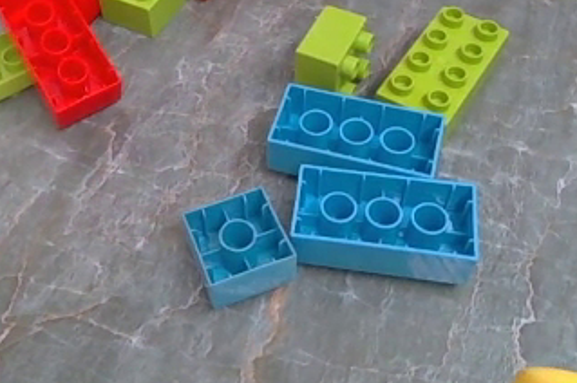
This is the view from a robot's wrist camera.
(1) Would nudging the camera rightward bring the green lego at pixel (442, 67) closer to the middle of the view?
Solution: yes
(2) Would a line sliding down from the top of the photo reach the blue brick at pixel (359, 221) before the green lego at pixel (442, 67)?
Solution: no
(3) Suppose the picture is rotated 270 degrees clockwise. Is the green lego at pixel (442, 67) then in the bottom or top half?
Solution: top
